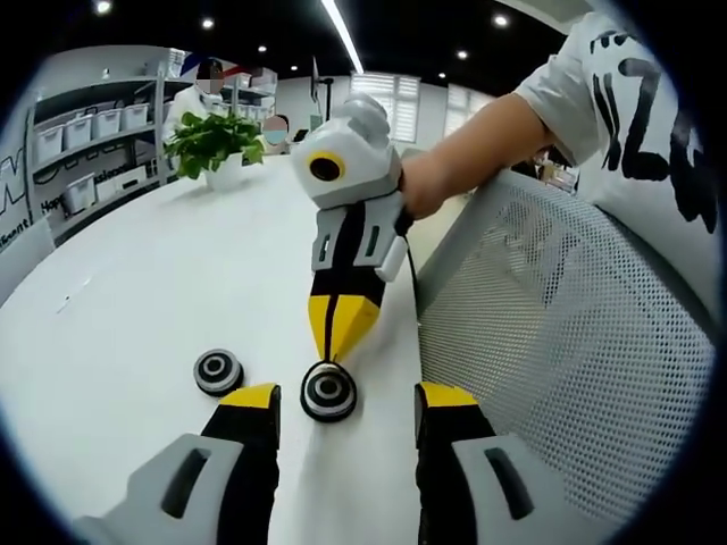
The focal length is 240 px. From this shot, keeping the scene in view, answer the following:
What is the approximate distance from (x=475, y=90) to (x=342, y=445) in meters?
6.320

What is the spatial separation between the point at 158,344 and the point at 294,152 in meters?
0.234

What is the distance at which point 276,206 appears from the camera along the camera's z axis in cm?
55.4

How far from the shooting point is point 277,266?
326mm

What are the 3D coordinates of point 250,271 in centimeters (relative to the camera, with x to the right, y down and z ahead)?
(-14.8, -0.6, 31.0)

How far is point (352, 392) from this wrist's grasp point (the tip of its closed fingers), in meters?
0.056

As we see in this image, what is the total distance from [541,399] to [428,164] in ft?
0.787

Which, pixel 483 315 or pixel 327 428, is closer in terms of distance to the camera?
pixel 327 428

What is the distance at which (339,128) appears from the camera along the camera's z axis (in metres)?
0.144

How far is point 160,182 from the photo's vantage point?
1670 mm

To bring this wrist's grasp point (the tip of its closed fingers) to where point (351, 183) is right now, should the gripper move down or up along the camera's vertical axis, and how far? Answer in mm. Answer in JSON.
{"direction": "up", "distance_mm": 129}

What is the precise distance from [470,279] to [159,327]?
358mm

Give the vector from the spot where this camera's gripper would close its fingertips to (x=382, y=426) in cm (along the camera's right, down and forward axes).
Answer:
(1.5, 5.5, 4.0)

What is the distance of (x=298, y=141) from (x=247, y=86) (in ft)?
7.016

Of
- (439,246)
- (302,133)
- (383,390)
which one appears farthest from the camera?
(302,133)

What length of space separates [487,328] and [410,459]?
5.15 inches

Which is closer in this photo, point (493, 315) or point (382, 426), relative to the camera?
point (382, 426)

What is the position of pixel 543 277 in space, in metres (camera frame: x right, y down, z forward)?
(0.153, 0.001, 0.155)

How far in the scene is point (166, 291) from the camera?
25.3cm

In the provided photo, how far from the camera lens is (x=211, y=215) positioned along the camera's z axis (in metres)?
0.496

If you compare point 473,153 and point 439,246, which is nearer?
point 473,153

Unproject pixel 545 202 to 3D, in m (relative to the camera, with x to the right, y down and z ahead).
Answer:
(0.178, -0.070, 0.168)

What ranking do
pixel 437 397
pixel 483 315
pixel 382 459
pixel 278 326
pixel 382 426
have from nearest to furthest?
pixel 437 397 < pixel 382 459 < pixel 382 426 < pixel 483 315 < pixel 278 326

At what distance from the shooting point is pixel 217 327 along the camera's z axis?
0.219 meters

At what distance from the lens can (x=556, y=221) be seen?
0.154 meters

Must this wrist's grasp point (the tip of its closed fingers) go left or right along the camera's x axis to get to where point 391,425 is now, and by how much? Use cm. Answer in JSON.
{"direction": "right", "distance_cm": 2.2}

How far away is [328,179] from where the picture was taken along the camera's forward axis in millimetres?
172
